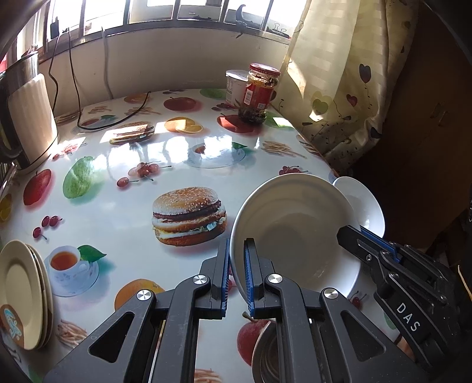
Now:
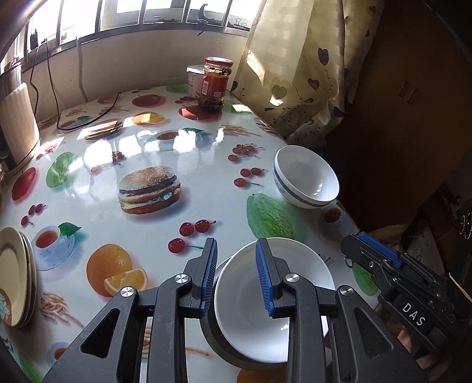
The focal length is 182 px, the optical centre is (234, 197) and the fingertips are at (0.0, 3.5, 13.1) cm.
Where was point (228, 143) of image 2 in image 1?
[273, 164]
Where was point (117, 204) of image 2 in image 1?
[151, 231]
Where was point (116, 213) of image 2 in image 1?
[149, 242]
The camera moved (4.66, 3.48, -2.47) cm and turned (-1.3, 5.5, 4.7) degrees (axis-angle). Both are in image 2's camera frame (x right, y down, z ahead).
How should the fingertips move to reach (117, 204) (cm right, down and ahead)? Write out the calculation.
Match in image 1: (151, 231)
Lens distortion: too large to triangulate
Depth by eye: about 21.1 cm
Right of the camera: about -16.0 cm
Down from the camera: about 0.9 cm
From the fingertips = (right, down, depth) - fingertips = (-16.0, 0.9, 21.1) - (0.0, 3.5, 13.1) = (-16.0, -2.6, 8.0) cm
If I closed now, would that point be between the fingertips? no
